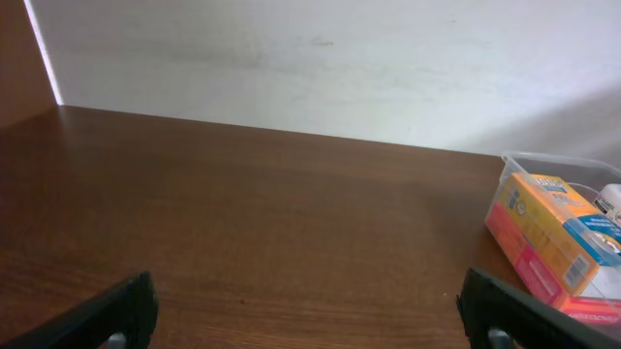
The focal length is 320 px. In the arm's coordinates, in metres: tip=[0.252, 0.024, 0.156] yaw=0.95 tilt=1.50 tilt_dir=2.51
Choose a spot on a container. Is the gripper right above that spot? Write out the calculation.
Container: pixel (546, 231)
Where the gripper would land: below the picture
Offset right in the picture ≈ 0.246 m
Offset up in the picture ≈ 0.175 m
Picture right, in the arm's axes = (cos(yaw), sin(yaw)) = (cos(0.95), sin(0.95)) = (0.582, 0.813)
Picture up, in the arm's axes = (-sin(yaw), cos(yaw)) = (-0.813, 0.582)
Move = offset right * picture right + offset up * picture up = 0.246 * (0.582, 0.813) + 0.175 * (-0.813, 0.582) = (0.001, 0.302) m
Target = tip + move = (0.252, 0.024) + (0.001, 0.302) = (0.253, 0.326) m
Distance to move = sqrt(0.001^2 + 0.302^2) = 0.302 m
Lined up (within 0.02 m)? 0.302 >= 0.02, so no
